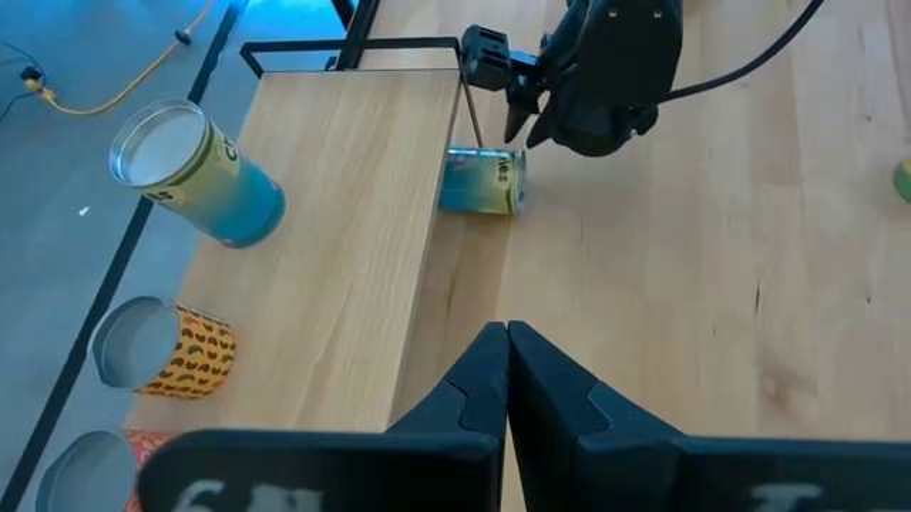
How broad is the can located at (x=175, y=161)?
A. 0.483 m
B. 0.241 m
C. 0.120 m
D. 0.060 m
D
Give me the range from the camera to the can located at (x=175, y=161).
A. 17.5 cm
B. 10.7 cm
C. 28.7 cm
C
